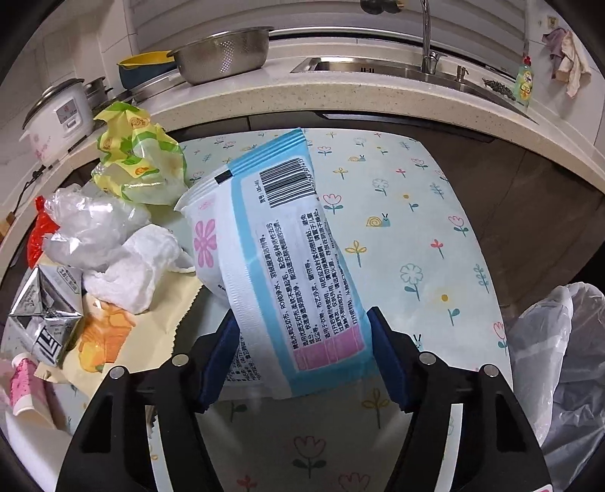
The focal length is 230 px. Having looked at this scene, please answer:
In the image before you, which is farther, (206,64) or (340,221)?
(206,64)

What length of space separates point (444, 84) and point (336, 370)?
85.0 cm

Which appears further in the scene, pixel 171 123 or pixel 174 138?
pixel 174 138

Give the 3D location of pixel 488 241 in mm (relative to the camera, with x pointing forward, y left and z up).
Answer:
(454, -462, 33)

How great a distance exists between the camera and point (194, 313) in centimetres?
13.5

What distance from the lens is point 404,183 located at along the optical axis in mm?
201

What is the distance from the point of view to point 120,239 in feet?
0.401

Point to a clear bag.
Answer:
(559, 358)

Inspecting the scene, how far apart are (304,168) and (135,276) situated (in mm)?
105

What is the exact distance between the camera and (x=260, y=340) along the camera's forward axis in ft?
0.300

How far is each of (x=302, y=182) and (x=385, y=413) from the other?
0.383 feet

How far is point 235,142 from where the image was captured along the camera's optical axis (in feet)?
0.946

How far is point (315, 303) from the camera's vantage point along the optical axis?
0.092 m

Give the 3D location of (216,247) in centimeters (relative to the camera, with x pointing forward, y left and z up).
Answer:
(9.7, 3.8, 0.3)

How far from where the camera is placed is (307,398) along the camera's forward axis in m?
0.101

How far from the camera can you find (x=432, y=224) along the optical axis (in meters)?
0.167

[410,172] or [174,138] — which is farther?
[174,138]
